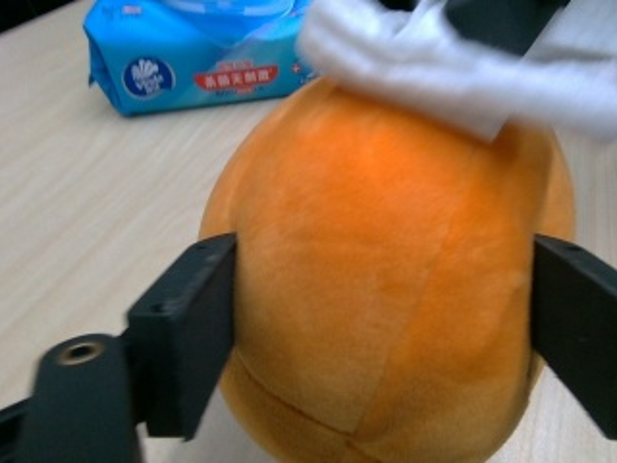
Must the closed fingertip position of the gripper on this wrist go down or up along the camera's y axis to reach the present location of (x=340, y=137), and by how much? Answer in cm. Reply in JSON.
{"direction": "up", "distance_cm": 2.4}

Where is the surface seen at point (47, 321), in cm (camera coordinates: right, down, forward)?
(-12.3, 4.3, 20.7)

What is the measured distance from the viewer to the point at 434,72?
79 millimetres

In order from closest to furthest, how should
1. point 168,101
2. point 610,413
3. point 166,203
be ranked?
1. point 610,413
2. point 166,203
3. point 168,101

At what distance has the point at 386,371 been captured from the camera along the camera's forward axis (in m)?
0.071

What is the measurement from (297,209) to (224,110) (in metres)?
0.268

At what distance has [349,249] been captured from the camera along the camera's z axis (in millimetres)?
73

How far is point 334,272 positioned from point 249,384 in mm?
32

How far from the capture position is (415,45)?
77 millimetres

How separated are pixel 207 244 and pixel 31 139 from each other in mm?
299

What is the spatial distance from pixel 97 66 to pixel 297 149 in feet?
0.914

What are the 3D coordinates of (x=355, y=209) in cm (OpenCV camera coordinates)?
(0.8, -0.4, 7.3)

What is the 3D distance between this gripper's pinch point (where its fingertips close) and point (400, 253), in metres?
0.040

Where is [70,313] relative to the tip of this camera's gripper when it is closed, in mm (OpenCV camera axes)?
(-133, 33, 98)

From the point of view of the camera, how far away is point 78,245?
23.9cm

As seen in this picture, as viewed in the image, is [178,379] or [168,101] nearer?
[178,379]

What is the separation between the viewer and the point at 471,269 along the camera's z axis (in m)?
0.072

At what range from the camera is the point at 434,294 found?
71 mm

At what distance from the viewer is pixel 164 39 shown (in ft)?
0.946

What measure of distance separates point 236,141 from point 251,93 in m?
0.049

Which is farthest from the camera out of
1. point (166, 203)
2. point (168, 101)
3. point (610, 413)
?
point (168, 101)

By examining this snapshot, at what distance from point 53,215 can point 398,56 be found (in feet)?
0.809

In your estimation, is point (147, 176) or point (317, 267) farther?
point (147, 176)

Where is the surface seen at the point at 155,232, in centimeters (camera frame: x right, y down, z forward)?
(-8.5, 0.1, 24.1)

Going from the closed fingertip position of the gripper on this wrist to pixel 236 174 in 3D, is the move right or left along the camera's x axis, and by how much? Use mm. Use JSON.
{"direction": "left", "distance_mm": 36}

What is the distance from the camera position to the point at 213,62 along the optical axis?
29.9 cm
